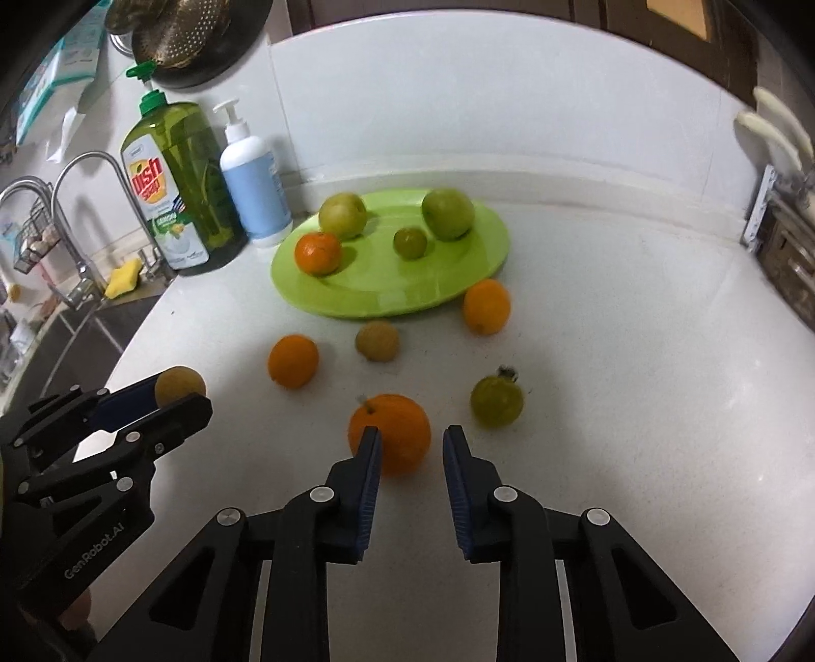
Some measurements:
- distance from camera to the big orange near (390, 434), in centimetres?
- 11.3 centimetres
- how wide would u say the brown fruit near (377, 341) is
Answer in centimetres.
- 2.9 centimetres
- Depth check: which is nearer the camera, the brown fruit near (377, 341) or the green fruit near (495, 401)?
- the green fruit
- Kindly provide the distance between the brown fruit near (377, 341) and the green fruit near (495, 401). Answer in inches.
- 3.1 inches
